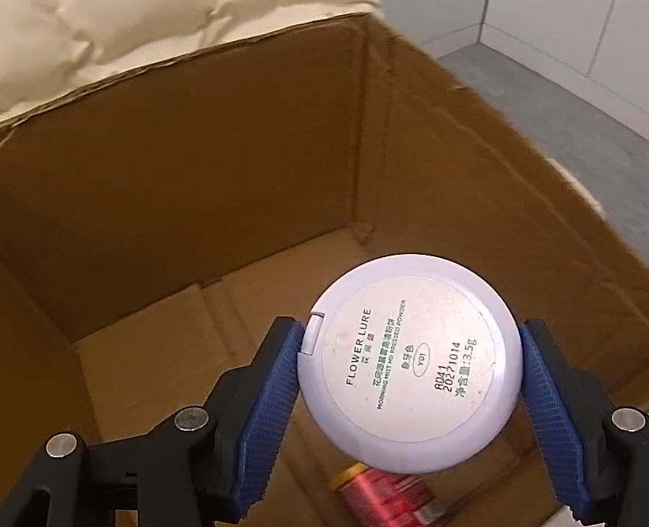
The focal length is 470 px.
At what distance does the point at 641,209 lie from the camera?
38.22 inches

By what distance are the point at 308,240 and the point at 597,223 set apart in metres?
0.288

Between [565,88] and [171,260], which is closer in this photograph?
[171,260]

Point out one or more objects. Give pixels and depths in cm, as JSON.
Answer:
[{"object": "open cardboard box", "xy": [31, 230], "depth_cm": 27.0}, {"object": "red can", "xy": [391, 506], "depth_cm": 25.1}, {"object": "round white powder compact", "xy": [410, 362], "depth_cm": 10.9}]

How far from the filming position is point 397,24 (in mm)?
1165

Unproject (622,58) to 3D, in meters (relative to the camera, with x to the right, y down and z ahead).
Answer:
(0.845, -0.582, 1.041)

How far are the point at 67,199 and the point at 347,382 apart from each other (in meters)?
0.247

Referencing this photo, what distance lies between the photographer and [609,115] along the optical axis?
46.89 inches

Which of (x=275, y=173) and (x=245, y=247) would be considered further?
(x=245, y=247)

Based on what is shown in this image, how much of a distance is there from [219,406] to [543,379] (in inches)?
2.70

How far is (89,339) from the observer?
375mm

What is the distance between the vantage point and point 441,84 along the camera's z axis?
0.786 ft

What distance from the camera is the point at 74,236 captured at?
295mm

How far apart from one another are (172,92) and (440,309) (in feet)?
0.724

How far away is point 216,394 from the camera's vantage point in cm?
9.3

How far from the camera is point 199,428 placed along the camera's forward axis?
0.081 meters

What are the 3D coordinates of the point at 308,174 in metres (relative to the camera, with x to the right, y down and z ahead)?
(-0.014, -0.071, 0.367)

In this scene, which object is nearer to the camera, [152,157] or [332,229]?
[152,157]
